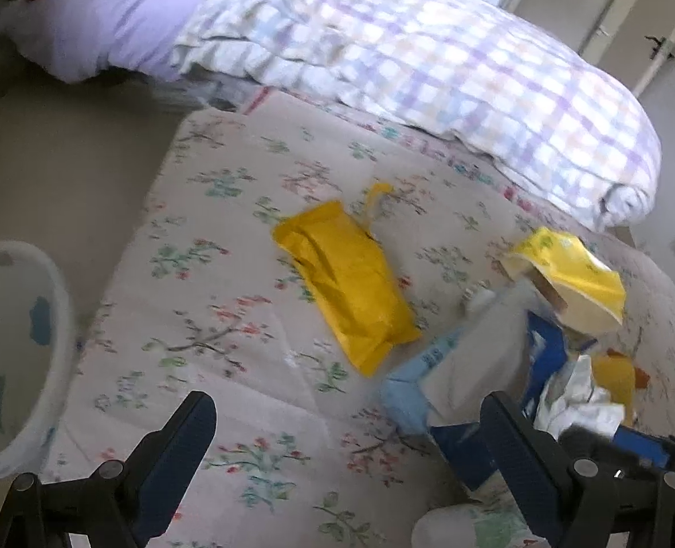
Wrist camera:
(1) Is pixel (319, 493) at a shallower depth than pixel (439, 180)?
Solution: yes
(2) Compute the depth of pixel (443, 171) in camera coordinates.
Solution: Estimated at 37.2cm.
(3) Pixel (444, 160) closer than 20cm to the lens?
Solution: no
